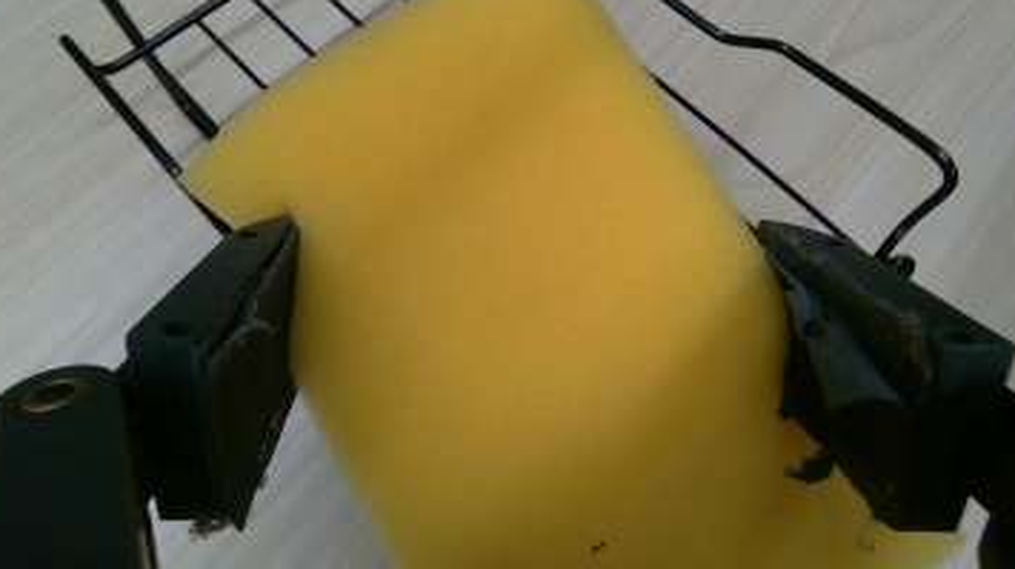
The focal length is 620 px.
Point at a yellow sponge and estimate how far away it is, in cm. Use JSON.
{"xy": [538, 315], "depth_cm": 9.1}
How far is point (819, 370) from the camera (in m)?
0.078
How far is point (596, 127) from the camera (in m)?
0.099
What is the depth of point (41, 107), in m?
0.212
